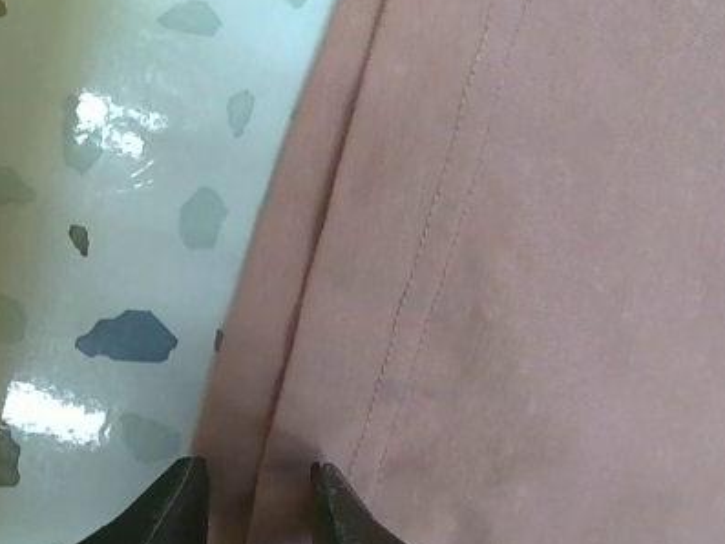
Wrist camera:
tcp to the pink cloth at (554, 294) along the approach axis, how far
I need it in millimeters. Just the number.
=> 30
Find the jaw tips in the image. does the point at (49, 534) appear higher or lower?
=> lower
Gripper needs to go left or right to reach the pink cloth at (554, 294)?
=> right
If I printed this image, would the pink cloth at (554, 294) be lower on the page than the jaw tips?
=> no
